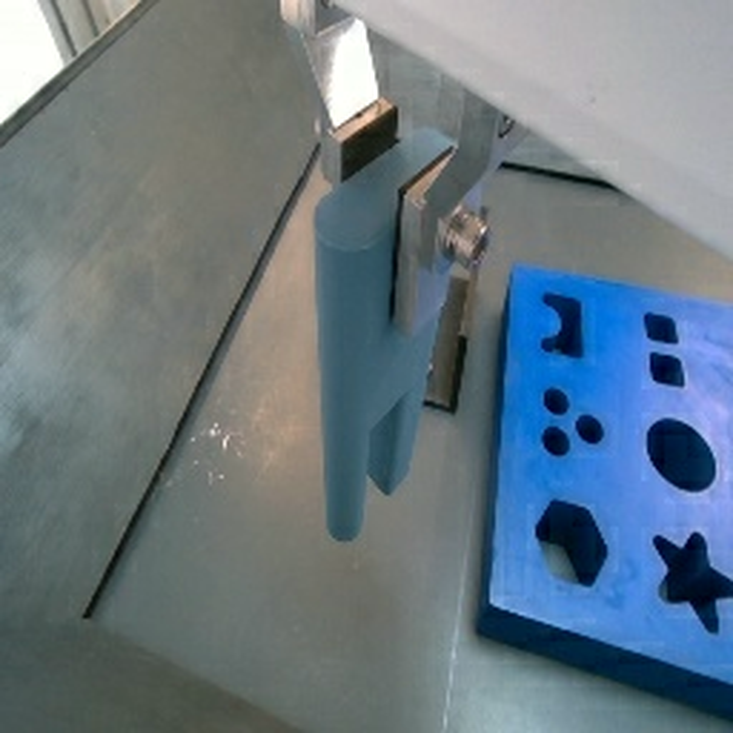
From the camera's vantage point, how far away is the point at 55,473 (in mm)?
318

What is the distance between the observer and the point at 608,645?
254 mm

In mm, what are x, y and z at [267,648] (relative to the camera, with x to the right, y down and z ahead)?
(-62, 143, 305)

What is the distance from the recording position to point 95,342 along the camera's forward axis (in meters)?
0.35

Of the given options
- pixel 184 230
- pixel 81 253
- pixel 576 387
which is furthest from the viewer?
pixel 184 230

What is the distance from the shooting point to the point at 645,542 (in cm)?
27.6

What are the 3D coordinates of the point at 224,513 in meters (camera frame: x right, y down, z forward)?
(-0.105, 0.086, 0.353)

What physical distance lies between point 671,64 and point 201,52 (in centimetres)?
53.5

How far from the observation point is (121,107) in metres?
0.41

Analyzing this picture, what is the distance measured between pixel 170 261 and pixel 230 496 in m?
0.17

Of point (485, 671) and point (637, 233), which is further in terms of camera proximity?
point (637, 233)

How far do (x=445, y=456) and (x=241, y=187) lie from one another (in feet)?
1.00

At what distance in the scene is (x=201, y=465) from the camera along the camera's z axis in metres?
0.37

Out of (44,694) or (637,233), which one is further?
(637,233)

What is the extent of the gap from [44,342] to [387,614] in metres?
0.29

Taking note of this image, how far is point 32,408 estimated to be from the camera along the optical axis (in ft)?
1.04

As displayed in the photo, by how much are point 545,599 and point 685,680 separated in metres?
0.08

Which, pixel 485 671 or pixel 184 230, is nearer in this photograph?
pixel 485 671

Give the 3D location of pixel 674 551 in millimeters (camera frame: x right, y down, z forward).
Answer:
(197, 85, 277)

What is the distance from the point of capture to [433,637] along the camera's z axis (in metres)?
0.30

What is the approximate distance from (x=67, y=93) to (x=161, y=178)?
0.288ft

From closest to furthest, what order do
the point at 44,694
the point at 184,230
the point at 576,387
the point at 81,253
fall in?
the point at 44,694, the point at 576,387, the point at 81,253, the point at 184,230

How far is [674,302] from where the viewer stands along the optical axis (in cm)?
36.7
